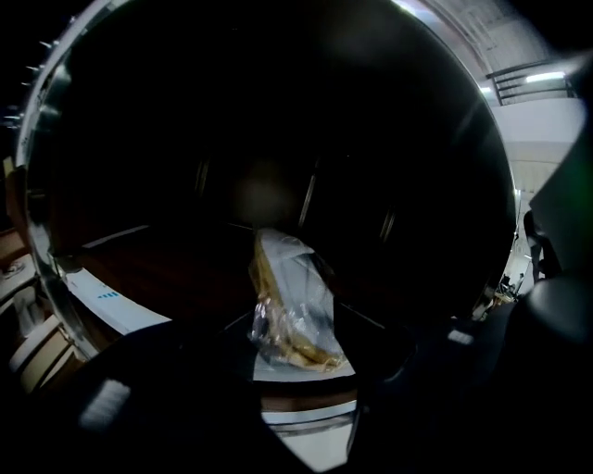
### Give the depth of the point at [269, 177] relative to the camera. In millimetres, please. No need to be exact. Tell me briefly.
Roughly 424 mm from the viewpoint.

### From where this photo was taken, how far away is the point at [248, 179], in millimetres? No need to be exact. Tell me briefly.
Close to 415 mm.

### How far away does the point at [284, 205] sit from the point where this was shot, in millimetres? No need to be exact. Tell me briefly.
Maybe 450 mm.

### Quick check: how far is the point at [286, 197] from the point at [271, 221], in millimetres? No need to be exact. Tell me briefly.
Best guess: 92 mm.

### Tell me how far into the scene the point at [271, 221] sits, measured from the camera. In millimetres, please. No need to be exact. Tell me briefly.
The depth is 454 mm.

